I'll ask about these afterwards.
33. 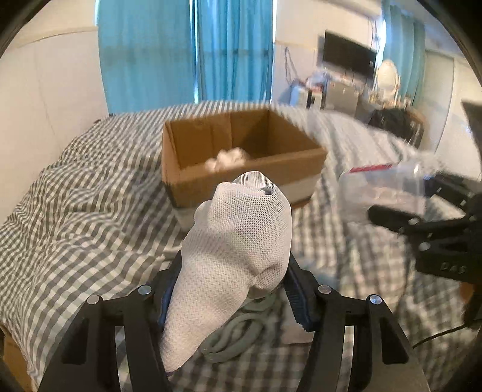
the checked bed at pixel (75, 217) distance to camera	8.7 inches.
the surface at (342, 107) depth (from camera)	56.8 inches.
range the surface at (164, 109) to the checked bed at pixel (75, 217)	21.6 inches.
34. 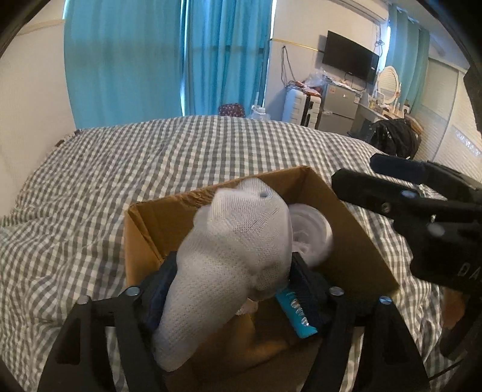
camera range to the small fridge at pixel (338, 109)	53.3 inches.
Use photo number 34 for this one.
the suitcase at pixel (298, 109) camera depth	54.4 inches.
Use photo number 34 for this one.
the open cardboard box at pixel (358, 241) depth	6.0 inches.
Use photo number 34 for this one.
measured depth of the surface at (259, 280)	3.3 inches.
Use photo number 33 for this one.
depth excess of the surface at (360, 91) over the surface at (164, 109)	33.8 inches.
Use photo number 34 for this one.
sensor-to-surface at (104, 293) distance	6.6 inches.
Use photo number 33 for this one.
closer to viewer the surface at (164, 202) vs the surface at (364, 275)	The surface at (364, 275).
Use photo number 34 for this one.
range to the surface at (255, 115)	53.1 inches.
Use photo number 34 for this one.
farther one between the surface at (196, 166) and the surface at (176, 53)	The surface at (176, 53).
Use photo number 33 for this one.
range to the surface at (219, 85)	71.9 inches.
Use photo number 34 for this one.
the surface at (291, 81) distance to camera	60.0 inches.
